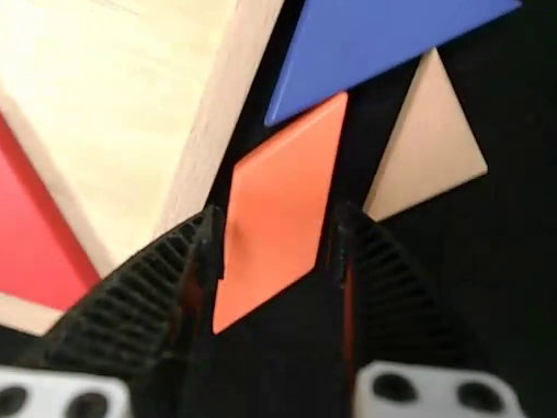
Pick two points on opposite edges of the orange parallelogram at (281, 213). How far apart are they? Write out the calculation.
True size ≈ 2.6 cm
Edge pixels: (228, 203), (322, 221)
Size in the image = √((322 − 228)² + (221 − 203)²) = 96 px
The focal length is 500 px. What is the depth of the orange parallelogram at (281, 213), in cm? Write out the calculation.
Depth = focal length × true size / size in the image = 500 × 2.6 / 96 = 13.5 cm
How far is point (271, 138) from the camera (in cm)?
13.4
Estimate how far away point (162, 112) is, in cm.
13.0
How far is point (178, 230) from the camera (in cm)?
11.5
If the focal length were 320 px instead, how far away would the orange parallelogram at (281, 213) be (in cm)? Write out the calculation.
Depth = focal length × true size / size in the image = 320 × 2.6 / 96 = 8.7 cm
